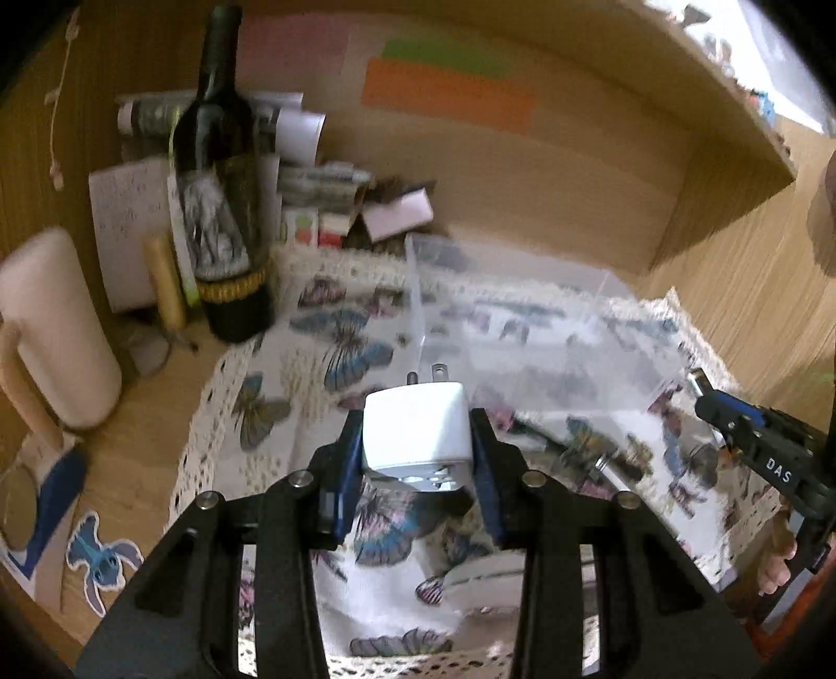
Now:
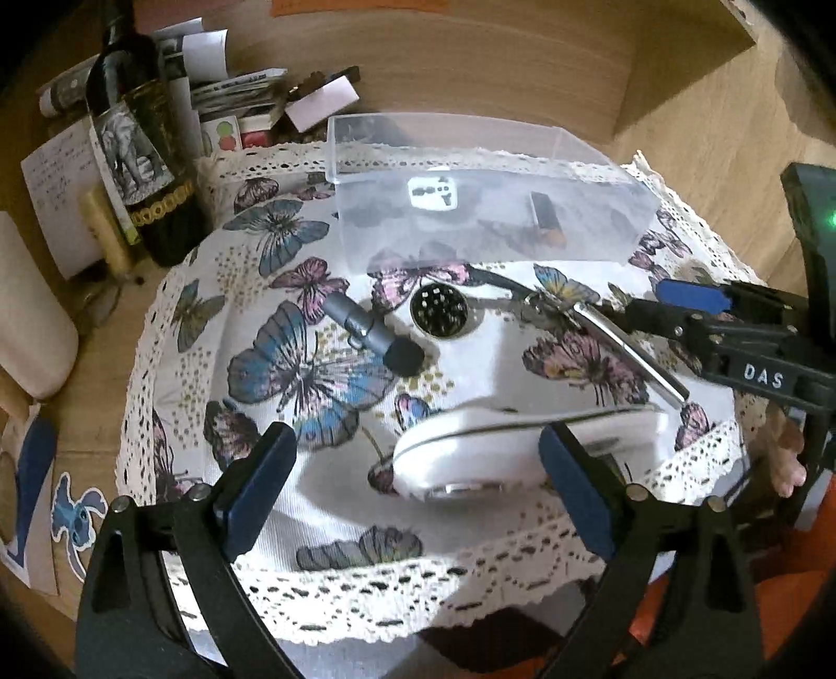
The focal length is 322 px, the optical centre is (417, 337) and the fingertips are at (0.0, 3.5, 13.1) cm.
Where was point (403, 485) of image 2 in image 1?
[450, 603]
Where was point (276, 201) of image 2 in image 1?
[343, 310]
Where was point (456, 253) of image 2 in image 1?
[504, 398]
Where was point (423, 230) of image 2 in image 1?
[477, 371]
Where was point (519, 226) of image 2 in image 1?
[558, 373]
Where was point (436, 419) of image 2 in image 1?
[486, 558]
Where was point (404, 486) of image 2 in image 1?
[450, 604]
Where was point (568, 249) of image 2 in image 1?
[598, 398]
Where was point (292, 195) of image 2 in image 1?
[358, 304]
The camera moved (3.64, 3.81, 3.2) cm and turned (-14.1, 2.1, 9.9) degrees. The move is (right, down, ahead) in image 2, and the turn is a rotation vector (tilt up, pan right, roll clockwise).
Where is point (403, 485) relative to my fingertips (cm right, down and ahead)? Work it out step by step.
In image 1: (450, 603)
Lens distortion: too large to triangulate
Depth by eye ≈ 11.3 cm
Right of the camera ≈ -0.5 cm
Down from the camera ≈ 5.6 cm
Offset = (right, down, depth) − fingertips = (-0.5, 5.6, 11.3) − (0.0, 3.5, 13.1) = (-0.5, 2.1, -1.8) cm
Between the fingers? maybe
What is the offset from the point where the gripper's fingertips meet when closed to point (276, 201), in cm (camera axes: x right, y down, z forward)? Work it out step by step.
In image 1: (343, 310)
Lens distortion: too large to triangulate
Depth by eye ≈ 25.2 cm
Right of the camera ≈ -12.8 cm
Down from the camera ≈ -12.3 cm
Offset = (right, down, depth) − fingertips = (-12.8, -12.3, 25.2) − (0.0, 3.5, 13.1) = (-12.8, -15.8, 12.1) cm
Between the fingers? no
